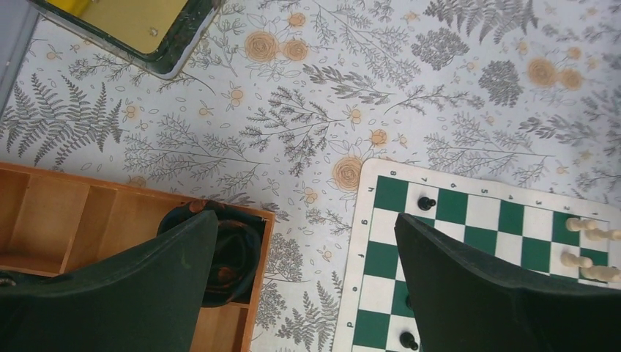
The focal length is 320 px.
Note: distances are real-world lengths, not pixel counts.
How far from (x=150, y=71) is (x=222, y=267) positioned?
226 millimetres

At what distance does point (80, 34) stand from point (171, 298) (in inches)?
14.76

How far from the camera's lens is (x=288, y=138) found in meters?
0.358

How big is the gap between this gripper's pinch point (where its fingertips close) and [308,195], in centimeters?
20.2

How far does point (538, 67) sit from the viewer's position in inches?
15.88

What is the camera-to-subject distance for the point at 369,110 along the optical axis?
1.221ft

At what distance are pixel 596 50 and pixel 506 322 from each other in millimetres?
526

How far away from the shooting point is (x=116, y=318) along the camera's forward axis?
0.071 metres

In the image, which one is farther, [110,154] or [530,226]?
[530,226]

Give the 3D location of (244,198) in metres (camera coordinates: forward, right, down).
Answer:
(0.344, -0.073, 0.021)

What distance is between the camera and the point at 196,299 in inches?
4.76

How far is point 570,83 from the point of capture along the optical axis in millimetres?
405

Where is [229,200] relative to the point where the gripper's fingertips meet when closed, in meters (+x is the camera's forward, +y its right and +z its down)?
(0.193, -0.087, 0.004)

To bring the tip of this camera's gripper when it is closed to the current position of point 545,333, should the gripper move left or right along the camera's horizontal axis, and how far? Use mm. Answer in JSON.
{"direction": "right", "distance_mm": 44}

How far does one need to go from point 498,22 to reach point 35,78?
0.557 metres

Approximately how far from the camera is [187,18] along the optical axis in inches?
12.68

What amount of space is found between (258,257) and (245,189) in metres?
0.095

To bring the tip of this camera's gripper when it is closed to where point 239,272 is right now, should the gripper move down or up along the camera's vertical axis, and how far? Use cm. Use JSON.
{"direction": "down", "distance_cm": 6.5}

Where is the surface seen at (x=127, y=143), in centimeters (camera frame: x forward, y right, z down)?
(34.0, -20.1, -3.9)

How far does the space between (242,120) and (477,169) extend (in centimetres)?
28.3

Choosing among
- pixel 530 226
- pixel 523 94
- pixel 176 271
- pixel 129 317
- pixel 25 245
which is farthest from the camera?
pixel 523 94

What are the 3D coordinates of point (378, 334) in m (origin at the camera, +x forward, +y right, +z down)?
(0.337, 0.072, 0.166)

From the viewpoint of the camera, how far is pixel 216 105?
355mm

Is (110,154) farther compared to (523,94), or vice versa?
(523,94)

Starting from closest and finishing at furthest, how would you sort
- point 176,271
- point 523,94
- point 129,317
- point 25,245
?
point 129,317, point 176,271, point 25,245, point 523,94

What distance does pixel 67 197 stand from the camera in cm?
32.3

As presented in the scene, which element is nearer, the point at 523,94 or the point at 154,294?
the point at 154,294
